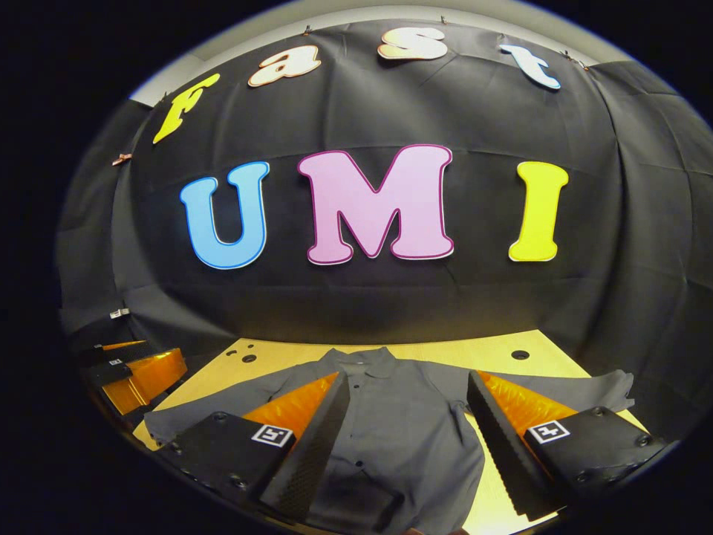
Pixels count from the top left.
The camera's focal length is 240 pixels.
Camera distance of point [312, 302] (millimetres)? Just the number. 696
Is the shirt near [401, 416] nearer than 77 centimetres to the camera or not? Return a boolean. True
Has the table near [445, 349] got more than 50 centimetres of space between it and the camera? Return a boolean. True
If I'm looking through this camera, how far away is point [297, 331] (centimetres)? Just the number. 75.3
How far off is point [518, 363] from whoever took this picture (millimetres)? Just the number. 513
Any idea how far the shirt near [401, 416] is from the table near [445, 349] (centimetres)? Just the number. 32.7
